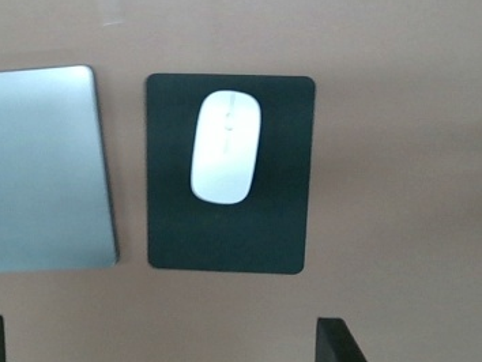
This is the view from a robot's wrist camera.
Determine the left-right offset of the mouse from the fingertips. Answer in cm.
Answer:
right 4.2 centimeters
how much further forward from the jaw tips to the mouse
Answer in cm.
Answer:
approximately 35.1 centimeters
